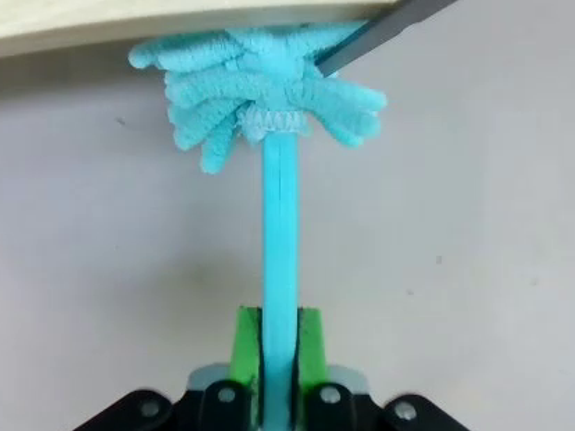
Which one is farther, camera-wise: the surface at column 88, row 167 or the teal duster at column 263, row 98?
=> The surface at column 88, row 167
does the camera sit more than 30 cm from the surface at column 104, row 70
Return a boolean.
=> False
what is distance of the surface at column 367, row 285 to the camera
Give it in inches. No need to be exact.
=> Around 11 in
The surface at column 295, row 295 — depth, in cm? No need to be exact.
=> Around 13 cm
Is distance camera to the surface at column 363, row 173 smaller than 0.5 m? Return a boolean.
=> True
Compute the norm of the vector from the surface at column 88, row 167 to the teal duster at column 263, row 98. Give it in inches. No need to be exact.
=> Around 6 in
